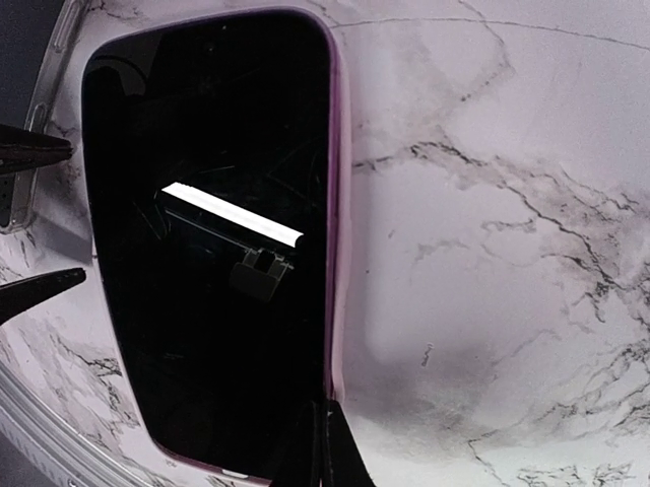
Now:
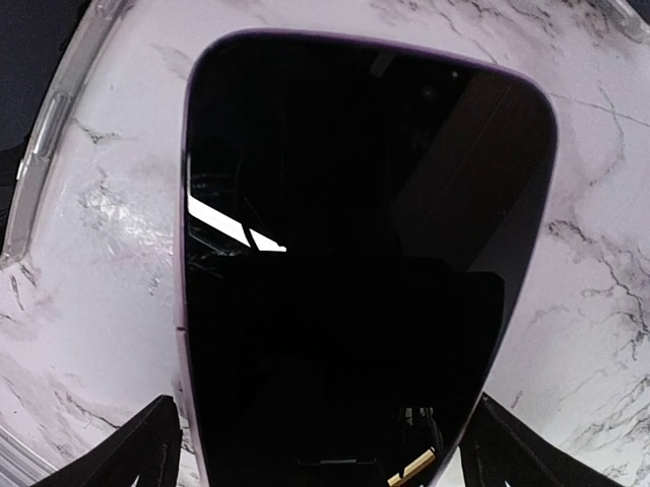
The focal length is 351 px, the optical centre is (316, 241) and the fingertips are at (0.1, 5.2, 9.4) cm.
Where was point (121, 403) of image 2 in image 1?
[89, 340]
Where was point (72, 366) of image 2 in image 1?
[59, 310]
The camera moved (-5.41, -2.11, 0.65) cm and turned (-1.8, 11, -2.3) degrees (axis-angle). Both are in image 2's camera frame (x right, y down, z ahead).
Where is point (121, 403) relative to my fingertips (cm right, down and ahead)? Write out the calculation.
Same point in image 1: (89, 340)
Lens distortion: too large to triangulate
Depth by eye: about 9.8 cm
Right of the camera: about -6.7 cm
Down from the camera: about 5.5 cm
Offset = (right, down, depth) - fingertips = (-6.7, 5.5, 9.8) - (0.1, 5.2, 9.4) = (-6.8, 0.3, 0.4) cm
Is that point where the fingertips would close? no
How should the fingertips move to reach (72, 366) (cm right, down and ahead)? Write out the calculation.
Same point in image 1: (59, 310)
Lens distortion: too large to triangulate
Depth by eye: about 9.5 cm
Right of the camera: about -8.4 cm
Down from the camera: about 4.3 cm
Offset = (right, down, depth) - fingertips = (-8.4, 4.3, 9.5) - (0.1, 5.2, 9.4) = (-8.5, -0.9, 0.1) cm
Is that point where the fingertips would close? no
